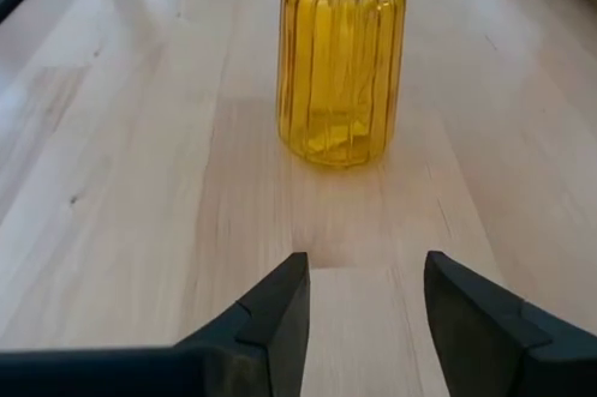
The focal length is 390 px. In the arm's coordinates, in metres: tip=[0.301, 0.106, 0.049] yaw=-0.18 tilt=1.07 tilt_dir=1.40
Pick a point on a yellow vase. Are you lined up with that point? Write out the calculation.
Yellow vase: pixel (341, 26)
Where the gripper would land, going straight down: (357, 352)
Gap right in the picture ≈ -0.006 m
Gap up in the picture ≈ 0.115 m
Picture right, in the arm's axes = (cos(yaw), sin(yaw)) = (cos(-0.18), sin(-0.18)) = (0.984, -0.179)
Picture up, in the arm's axes = (-sin(yaw), cos(yaw)) = (0.179, 0.984)
Move = gap right · picture right + gap up · picture up = -0.006 · (0.984, -0.179) + 0.115 · (0.179, 0.984) = (0.015, 0.114) m
New position = tip + move = (0.301, 0.106) + (0.015, 0.114) = (0.316, 0.220) m
Distance to move = √(0.015² + 0.114²) = 0.115 m
Lined up (within 0.02 m)? 0.115 ≥ 0.02, so no
